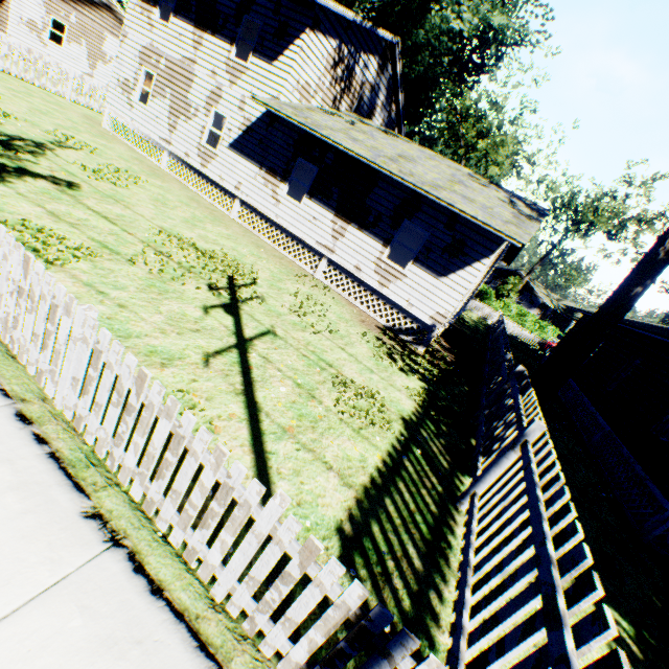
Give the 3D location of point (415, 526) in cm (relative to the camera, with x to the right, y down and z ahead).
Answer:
(115, 271, 473)

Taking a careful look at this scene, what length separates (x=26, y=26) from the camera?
22312 millimetres

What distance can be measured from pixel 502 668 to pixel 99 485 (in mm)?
4563

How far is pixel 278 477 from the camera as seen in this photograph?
14.0 ft

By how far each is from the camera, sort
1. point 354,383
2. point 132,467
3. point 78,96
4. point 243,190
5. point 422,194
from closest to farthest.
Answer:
point 132,467
point 354,383
point 422,194
point 243,190
point 78,96

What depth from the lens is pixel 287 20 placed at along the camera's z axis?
40.9 feet

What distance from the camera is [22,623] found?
2.15 meters

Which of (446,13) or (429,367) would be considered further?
(446,13)

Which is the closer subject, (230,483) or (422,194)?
(230,483)

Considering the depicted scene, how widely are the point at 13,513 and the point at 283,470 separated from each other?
259cm

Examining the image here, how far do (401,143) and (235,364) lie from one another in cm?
1347

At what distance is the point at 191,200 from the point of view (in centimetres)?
1413

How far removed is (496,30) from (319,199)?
26848mm

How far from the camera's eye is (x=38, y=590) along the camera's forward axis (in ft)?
7.57

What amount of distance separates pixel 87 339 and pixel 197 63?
16801mm

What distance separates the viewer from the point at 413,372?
9938mm

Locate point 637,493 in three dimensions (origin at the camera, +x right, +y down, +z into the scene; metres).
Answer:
(9.81, 5.17, 10.84)

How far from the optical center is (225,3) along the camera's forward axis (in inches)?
532

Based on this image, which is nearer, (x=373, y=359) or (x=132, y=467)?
(x=132, y=467)

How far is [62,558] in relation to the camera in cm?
250

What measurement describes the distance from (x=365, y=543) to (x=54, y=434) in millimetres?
3558

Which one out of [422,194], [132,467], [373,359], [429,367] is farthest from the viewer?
[429,367]

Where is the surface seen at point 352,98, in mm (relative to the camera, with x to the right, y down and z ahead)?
(896, -11550, 16391)
